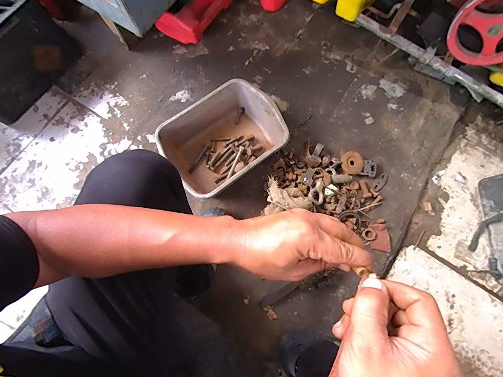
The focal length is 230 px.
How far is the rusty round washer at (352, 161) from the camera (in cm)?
72.7
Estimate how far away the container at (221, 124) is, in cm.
72.8
